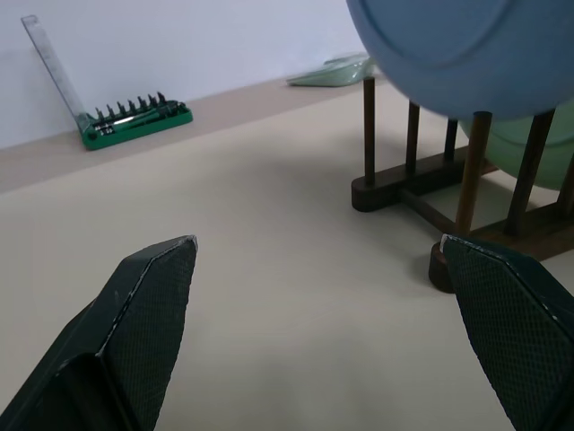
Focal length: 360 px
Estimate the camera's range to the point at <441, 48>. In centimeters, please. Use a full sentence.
Seen from the camera, the point at <441, 48> lies at a depth of 15.8 cm.
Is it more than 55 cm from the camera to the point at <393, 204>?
no
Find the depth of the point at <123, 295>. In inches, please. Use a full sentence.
From where the picture was taken, the point at <123, 295> is about 2.6 in away.
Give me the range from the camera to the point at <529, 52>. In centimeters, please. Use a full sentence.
The camera is separated from the point at <529, 52> by 12.8 cm.
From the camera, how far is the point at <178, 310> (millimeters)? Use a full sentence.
Relative to the camera, the point at <178, 310> sits at a depth of 86 mm.
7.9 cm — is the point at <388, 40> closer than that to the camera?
no
